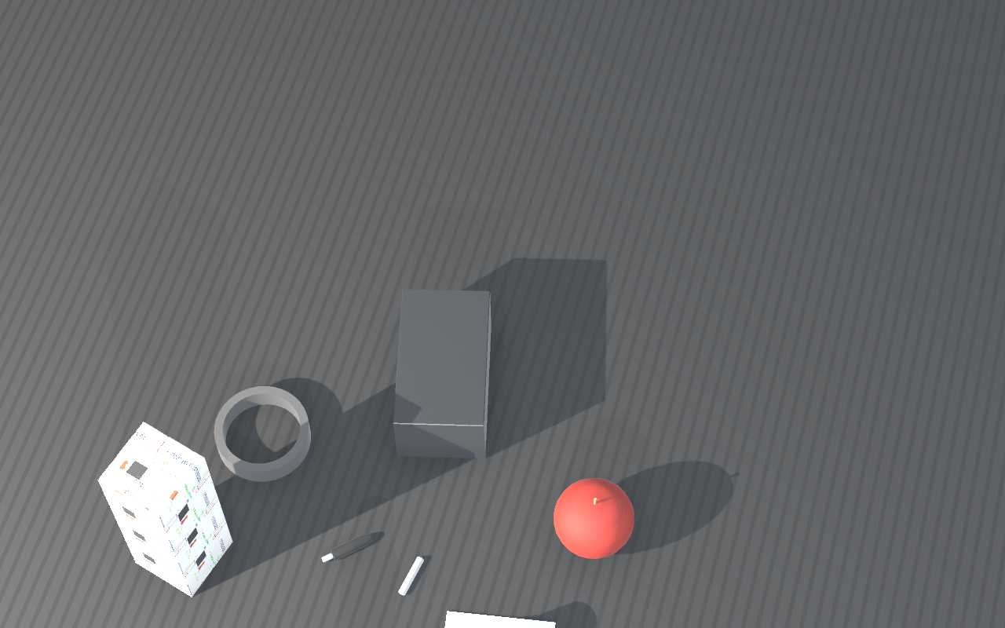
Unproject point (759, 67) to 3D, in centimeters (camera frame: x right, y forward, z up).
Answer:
(28.1, 218.5, 27.0)

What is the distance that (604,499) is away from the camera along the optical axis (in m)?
1.863

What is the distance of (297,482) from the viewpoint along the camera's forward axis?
6.401 ft

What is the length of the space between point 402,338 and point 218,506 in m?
0.247

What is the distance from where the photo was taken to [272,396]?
6.477ft

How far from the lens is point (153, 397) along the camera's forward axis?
1997mm

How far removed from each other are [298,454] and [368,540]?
11.1 cm

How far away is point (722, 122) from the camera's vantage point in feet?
7.056

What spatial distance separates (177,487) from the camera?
5.702 ft

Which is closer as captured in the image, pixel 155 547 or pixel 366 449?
pixel 155 547

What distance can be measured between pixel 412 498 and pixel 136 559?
27.0cm

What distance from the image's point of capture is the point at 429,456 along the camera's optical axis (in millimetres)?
1961

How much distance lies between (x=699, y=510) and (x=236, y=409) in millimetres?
466

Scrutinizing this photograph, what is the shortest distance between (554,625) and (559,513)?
105 mm

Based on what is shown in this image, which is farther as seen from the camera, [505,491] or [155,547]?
[505,491]

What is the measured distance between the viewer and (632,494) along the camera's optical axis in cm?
194.1

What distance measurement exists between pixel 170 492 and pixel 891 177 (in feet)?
2.791

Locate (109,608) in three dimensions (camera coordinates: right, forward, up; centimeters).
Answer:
(-37.2, 189.0, -27.9)

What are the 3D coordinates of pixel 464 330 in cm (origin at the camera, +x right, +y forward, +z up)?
(-3.7, 194.6, -1.6)

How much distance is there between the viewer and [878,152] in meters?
2.129
